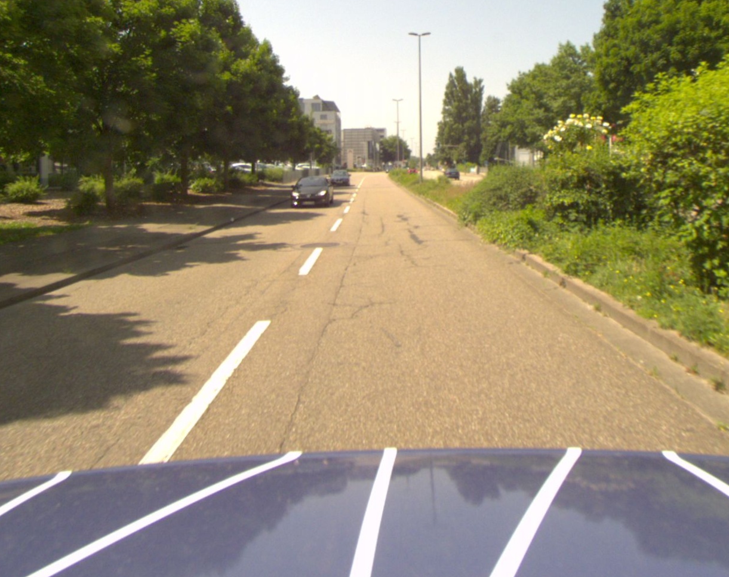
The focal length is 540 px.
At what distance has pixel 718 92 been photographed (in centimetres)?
477

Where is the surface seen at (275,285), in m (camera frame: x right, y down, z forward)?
(-1.35, -0.09, 8.57)

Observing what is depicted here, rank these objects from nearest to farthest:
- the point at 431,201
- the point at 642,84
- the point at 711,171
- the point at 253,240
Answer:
the point at 711,171, the point at 253,240, the point at 431,201, the point at 642,84

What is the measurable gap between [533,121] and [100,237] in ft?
149

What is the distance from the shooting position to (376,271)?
31.1 feet

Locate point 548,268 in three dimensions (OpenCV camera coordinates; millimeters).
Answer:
(2706, -314, 7912)

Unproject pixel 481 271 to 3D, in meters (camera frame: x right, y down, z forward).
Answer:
(1.94, -0.29, 8.99)

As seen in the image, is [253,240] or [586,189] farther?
[253,240]

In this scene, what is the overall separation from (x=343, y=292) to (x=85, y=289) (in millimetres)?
4264

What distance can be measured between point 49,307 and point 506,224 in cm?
848

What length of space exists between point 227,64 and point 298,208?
7.02 meters

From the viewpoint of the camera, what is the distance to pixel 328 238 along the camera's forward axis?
45.4ft

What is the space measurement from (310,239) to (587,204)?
273 inches

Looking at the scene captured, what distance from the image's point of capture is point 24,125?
12.5 m

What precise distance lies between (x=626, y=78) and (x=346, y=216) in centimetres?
1886

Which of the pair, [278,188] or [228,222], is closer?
[228,222]

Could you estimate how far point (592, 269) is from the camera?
7.11 m

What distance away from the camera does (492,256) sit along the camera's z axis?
10.4 metres

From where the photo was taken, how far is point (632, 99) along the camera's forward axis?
95.4ft

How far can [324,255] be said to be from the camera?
1125 centimetres

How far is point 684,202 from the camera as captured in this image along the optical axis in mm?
4957

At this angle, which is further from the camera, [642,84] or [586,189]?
[642,84]

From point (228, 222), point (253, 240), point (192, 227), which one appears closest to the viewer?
point (253, 240)
